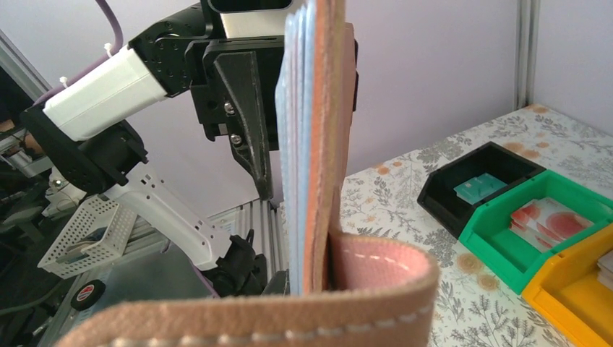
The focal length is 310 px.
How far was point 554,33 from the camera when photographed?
654 mm

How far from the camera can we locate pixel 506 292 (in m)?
0.462

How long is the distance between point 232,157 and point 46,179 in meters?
0.940

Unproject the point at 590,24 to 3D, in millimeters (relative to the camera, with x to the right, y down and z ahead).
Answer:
(528, -283, 575)

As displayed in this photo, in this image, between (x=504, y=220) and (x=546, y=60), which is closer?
(x=504, y=220)

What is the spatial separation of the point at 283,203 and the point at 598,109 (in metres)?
0.712

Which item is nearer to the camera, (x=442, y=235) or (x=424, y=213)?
(x=442, y=235)

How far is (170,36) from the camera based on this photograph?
26.6 centimetres

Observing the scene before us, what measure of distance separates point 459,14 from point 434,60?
102 mm

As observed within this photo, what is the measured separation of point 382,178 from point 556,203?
0.346 m

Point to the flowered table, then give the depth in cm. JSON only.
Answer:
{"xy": [405, 217], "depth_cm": 64.2}

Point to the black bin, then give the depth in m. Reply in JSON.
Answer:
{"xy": [442, 195], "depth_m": 0.619}

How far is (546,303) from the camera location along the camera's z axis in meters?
0.396

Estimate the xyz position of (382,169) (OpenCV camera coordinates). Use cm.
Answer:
(18.9, -1.7, 78.5)

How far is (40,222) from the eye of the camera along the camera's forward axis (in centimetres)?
183.2

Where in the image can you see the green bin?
(499,249)

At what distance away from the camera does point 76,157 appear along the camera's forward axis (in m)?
0.372

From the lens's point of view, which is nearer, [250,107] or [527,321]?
[250,107]

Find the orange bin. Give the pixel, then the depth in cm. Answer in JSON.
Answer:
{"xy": [571, 303], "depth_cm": 41.8}

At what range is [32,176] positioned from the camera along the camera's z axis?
777 millimetres

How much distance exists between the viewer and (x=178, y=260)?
2.572ft
